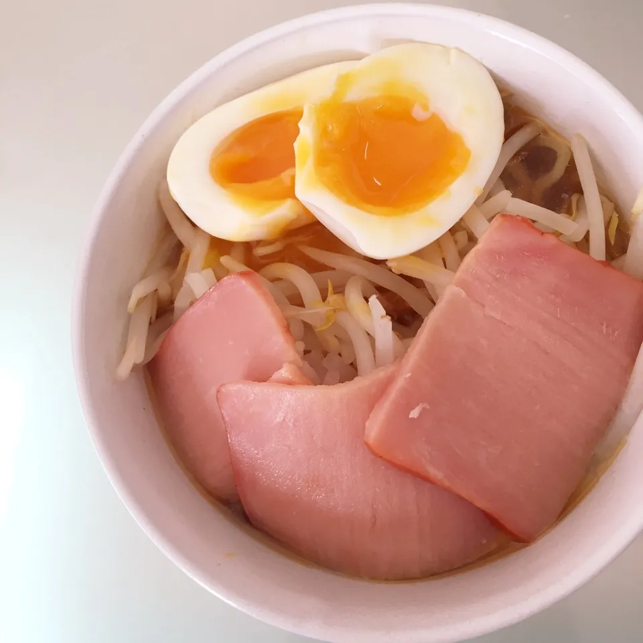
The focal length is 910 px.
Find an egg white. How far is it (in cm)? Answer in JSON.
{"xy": [455, 109], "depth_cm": 22.8}
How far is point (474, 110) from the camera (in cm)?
22.7
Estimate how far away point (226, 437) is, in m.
0.226
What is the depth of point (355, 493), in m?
0.212
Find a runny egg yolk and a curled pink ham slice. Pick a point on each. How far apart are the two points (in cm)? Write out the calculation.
Runny egg yolk: pixel (386, 153), depth ≈ 23.3 cm
Curled pink ham slice: pixel (341, 484), depth ≈ 21.3 cm
Gap in the image plane ≈ 8.2 cm
Depth gap = 23.3 - 21.3 = 2.0 cm
Straight-line distance = √(gap in the image plane² + depth gap²) = √(8.2² + 2.0²) = 8.4 cm
